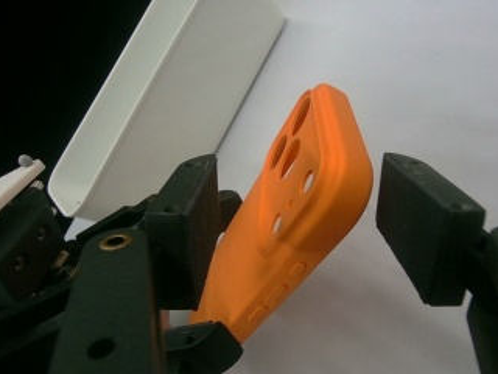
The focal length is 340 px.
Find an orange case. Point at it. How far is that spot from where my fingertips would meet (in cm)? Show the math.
Where the fingertips would meet: pixel (301, 213), depth: about 11.2 cm
Orange case: pixel (301, 209), depth: about 9.7 cm
Forward = object depth - fingertip depth = 9.7 - 11.2 = -1.5 cm
Right of the fingertips: about -0.1 cm
Down from the fingertips: about -0.2 cm
Straight-line distance = sqrt(forward^2 + right^2 + down^2) = sqrt((-1.5)^2 + (-0.1)^2 + (-0.2)^2) = 1.5 cm
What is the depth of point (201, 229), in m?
0.087
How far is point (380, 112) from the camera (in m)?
0.246
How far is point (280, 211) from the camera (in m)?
0.115
